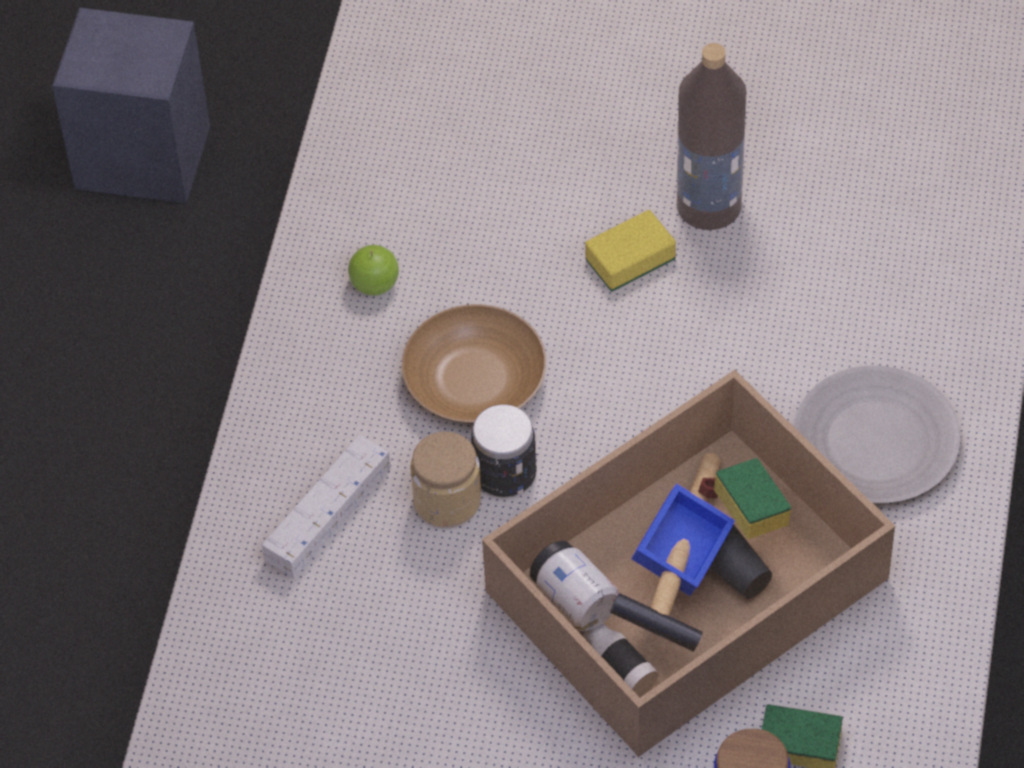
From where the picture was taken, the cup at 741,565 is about 13.3 ft away.
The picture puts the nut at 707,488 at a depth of 13.5 ft.
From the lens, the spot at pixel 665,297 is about 14.4 ft away.
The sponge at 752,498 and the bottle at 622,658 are 0.8 ft apart.
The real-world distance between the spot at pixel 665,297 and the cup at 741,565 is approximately 1.5 ft.
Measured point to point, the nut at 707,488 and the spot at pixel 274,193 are 5.1 ft apart.
